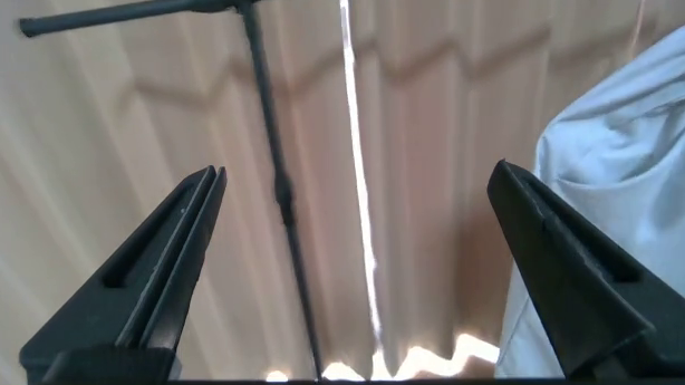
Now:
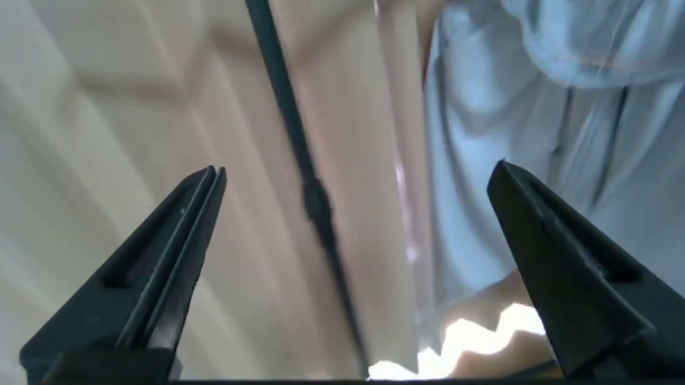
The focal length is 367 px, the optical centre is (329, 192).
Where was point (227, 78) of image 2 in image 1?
[238, 97]
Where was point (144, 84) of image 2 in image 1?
[179, 93]
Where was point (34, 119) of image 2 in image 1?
[97, 108]
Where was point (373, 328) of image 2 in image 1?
[337, 332]
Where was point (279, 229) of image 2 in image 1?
[264, 222]
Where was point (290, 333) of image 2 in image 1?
[263, 322]
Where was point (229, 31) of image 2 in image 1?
[244, 65]
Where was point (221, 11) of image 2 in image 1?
[241, 51]
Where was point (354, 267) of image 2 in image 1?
[324, 269]
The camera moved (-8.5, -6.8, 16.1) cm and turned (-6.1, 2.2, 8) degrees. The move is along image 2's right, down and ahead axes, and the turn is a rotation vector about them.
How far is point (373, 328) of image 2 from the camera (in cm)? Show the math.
Same point in image 1: (337, 332)
Lens distortion: small
With the camera's turn undone = (337, 332) rotated by (6.1, -2.2, -8) degrees = (339, 287)
Parallax in y = 287 - 328 = -41 px
Pixels from centre = 287 - 192 = 95 px
Depth = (focal length * move down - pixels from centre * move ahead) / parallax = (367 * (-6.8) - 95 * 16.1) / (-41) = (-2495.6 - 1529.5) / (-41) = -4025.1 / (-41) = 98.2 cm
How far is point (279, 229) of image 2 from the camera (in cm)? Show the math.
Same point in image 1: (264, 222)
Lens distortion: small
With the camera's turn undone = (264, 222) rotated by (6.1, -2.2, -8) degrees = (252, 193)
Parallax in y = 193 - 229 = -36 px
Pixels from centre = 193 - 192 = 1 px
Depth = (focal length * move down - pixels from centre * move ahead) / parallax = (367 * (-6.8) - 1 * 16.1) / (-36) = (-2495.6 - 16.1) / (-36) = -2511.7 / (-36) = 69.8 cm
